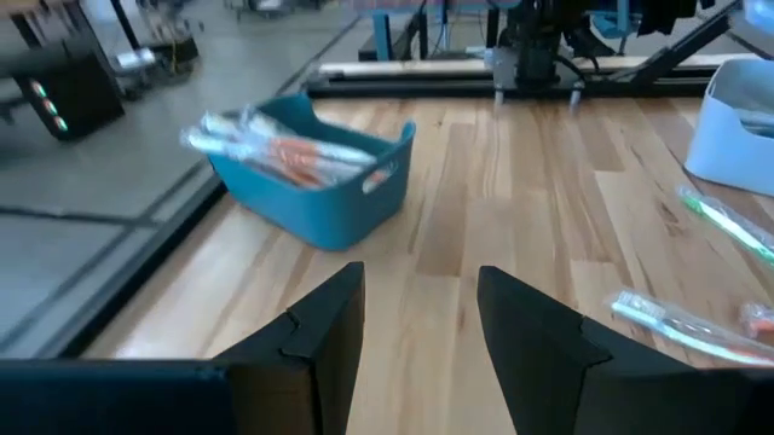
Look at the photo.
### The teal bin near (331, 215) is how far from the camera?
about 32.6 centimeters

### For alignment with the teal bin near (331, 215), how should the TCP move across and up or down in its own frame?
left by 5.9 centimeters and down by 5.2 centimeters

